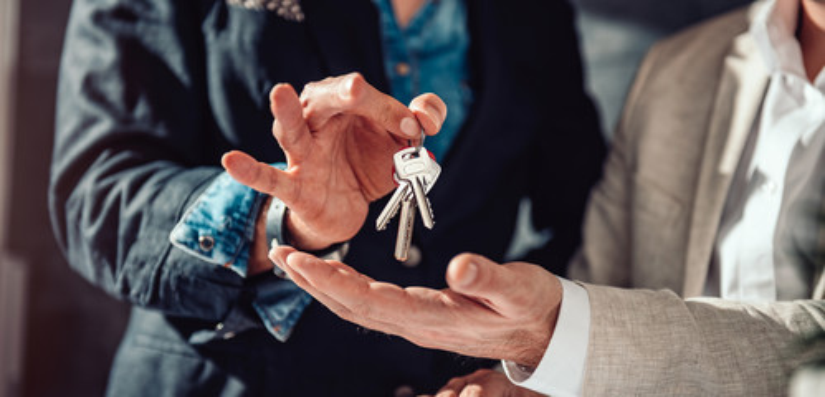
How far does the camera sit from the patterned shirt cuff located at (x=220, y=224)?
a. 60.3 cm b. 41.6 cm c. 28.6 cm d. 87.5 cm
a
What's the z-distance of the key located at (x=419, y=177) from the camera?
a. 6.4 cm b. 51.4 cm c. 25.7 cm d. 12.8 cm
b
Looking at this photo, what's the depth of the bunch of keys?
a. 89.7 cm b. 52.2 cm c. 154.3 cm d. 30.3 cm
b
Tell me the distance between the key located at (x=419, y=177) and the patterned shirt cuff located at (x=220, y=224).
a. 61.1 cm b. 9.1 cm c. 17.2 cm d. 32.4 cm
c
